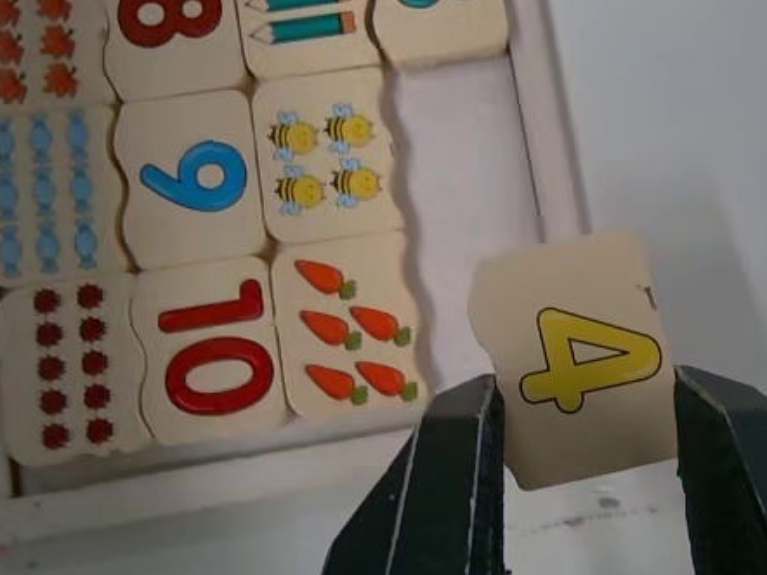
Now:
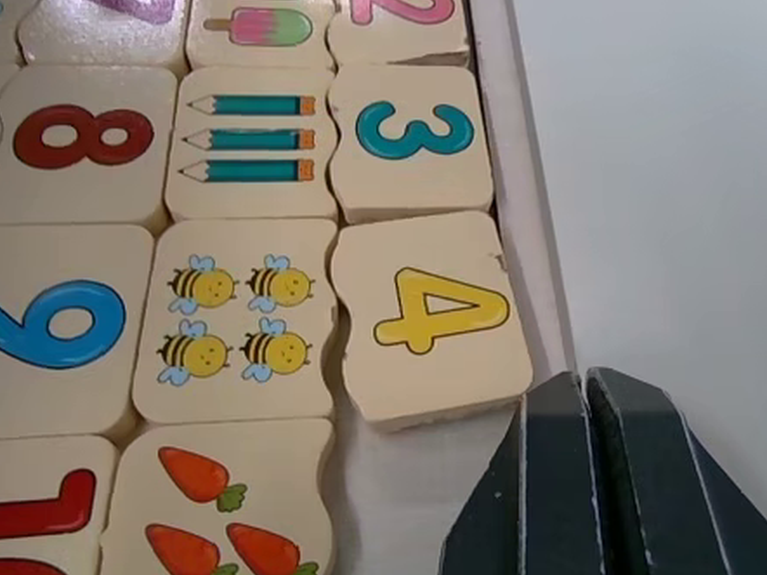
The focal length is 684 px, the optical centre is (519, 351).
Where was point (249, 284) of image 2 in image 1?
[326, 131]
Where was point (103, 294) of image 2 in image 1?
[225, 151]
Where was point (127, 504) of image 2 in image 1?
[284, 299]
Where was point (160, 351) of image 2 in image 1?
[276, 191]
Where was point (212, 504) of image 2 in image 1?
[336, 295]
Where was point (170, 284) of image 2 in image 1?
[270, 137]
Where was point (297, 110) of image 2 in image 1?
out of view
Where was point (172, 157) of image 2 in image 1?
[242, 23]
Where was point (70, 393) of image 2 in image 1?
[226, 228]
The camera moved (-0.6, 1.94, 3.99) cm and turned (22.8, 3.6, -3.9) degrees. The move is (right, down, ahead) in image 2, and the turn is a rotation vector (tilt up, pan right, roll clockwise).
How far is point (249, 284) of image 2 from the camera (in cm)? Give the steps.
In image 1: (326, 131)
Lens distortion: small
Without the rotation = (326, 131) rotated by (-22.8, -3.6, 3.9) degrees = (295, 395)
Parallax in y = 395 - 284 = 111 px
Pixels from centre = 395 - 351 = 44 px
Depth = (focal length · move down - pixels from centre · move ahead) / parallax = (684 · 1.94 - 44 · 3.99) / 111 = (1326.96 - 175.56) / 111 = 1151.4 / 111 = 10.4 cm
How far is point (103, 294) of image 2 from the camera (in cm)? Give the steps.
In image 1: (225, 151)
Lens distortion: small
Without the rotation = (225, 151) rotated by (-22.8, -3.6, 3.9) degrees = (190, 406)
Parallax in y = 406 - 294 = 112 px
Pixels from centre = 406 - 351 = 55 px
Depth = (focal length · move down - pixels from centre · move ahead) / parallax = (684 · 1.94 - 55 · 3.99) / 112 = (1326.96 - 219.45) / 112 = 1107.51 / 112 = 9.9 cm
